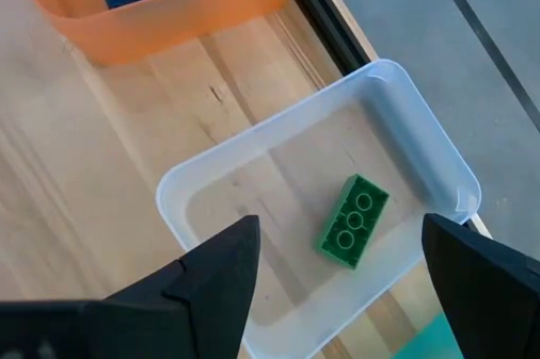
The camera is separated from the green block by 26.2 centimeters.
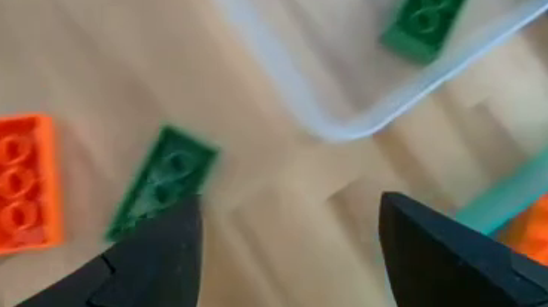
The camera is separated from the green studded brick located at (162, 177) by 23.6 centimeters.
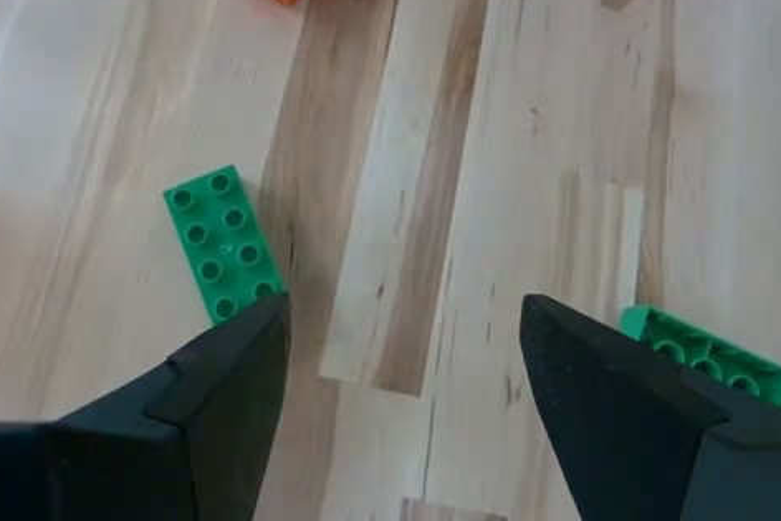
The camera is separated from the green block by 21.4 centimeters.
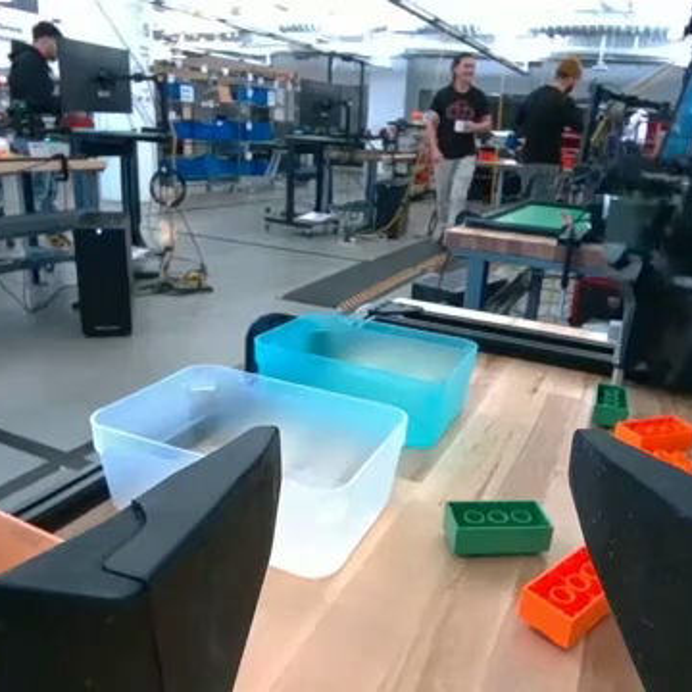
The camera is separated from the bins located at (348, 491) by 34.7 centimeters.
